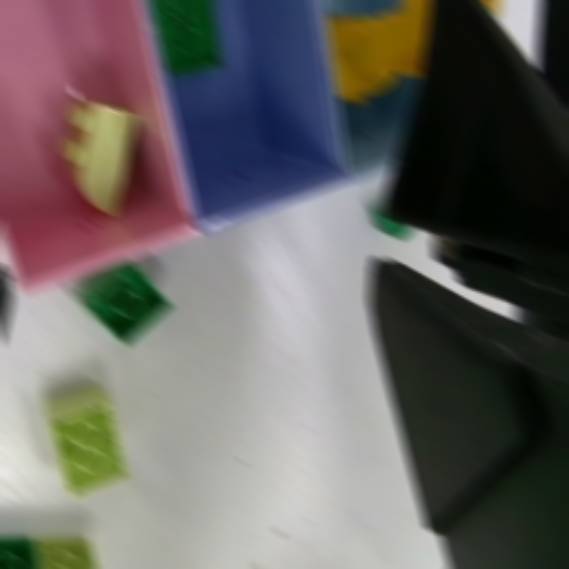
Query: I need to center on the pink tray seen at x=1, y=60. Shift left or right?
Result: Left.
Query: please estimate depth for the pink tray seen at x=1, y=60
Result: Roughly 27.3 cm.
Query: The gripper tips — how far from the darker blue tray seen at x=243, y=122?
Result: Roughly 19.0 cm.
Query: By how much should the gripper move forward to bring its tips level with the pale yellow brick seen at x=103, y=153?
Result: Roughly 10.7 cm.
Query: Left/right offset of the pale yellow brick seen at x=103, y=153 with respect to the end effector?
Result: 4.0 cm to the left.
